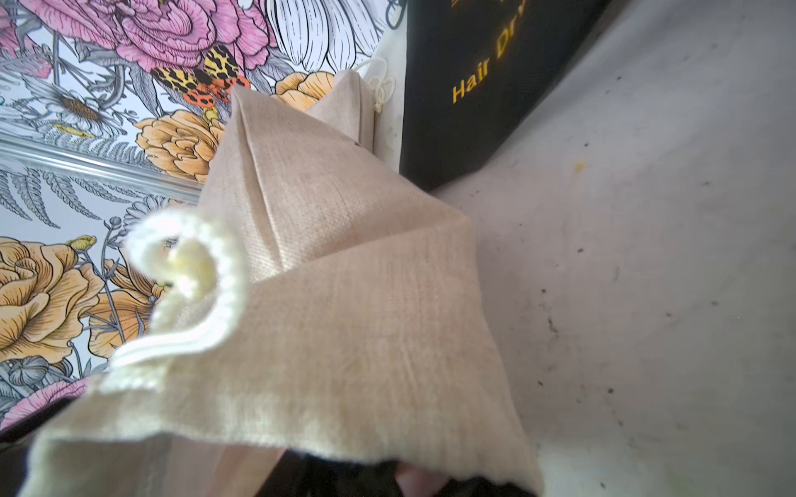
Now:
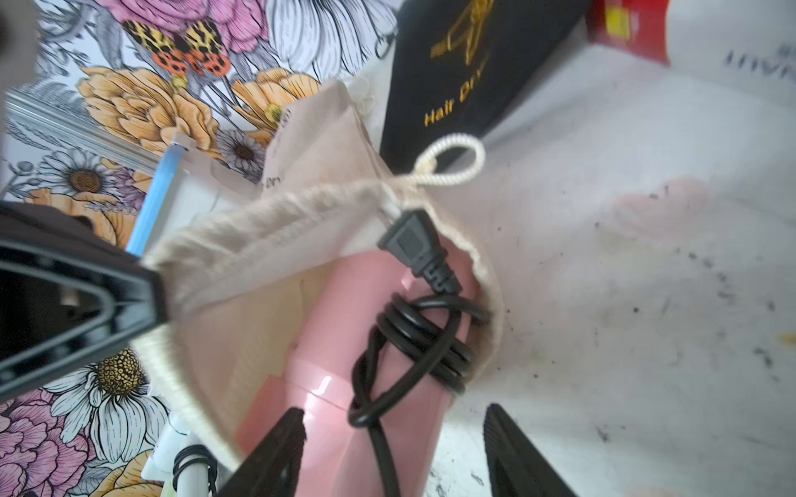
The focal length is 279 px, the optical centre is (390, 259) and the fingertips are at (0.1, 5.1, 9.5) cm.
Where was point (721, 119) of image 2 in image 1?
out of view
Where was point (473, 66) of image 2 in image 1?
[511, 2]
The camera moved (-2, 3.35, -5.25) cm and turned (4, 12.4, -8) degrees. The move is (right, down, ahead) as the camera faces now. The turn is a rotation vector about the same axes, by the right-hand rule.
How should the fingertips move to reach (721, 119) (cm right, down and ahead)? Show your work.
Same point in image 1: out of view, so can't triangulate
Depth ≈ 12.6 cm
Right of the camera ≈ 15.0 cm
Down from the camera ≈ -6.0 cm
Offset = (right, down, depth) − fingertips = (15.0, -6.0, 12.6) − (0.1, 5.1, 9.5) = (14.9, -11.1, 3.1) cm
If I closed now, would that point be between the fingertips? no
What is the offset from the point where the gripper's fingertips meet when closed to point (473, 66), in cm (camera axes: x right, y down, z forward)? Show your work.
Same point in image 1: (511, 2)
Lens distortion: small
Without the rotation = (511, 2) rotated by (-4, -12.4, 8) degrees = (468, 65)
Disparity in x = 468 − 473 = -5 px, too small to triangulate
Depth ≈ 23.8 cm
Right of the camera ≈ 7.1 cm
Down from the camera ≈ -15.4 cm
Offset = (right, down, depth) − fingertips = (7.1, -15.4, 23.8) − (0.1, 5.1, 9.5) = (7.0, -20.5, 14.3) cm
If I closed now, would that point be between the fingertips? no
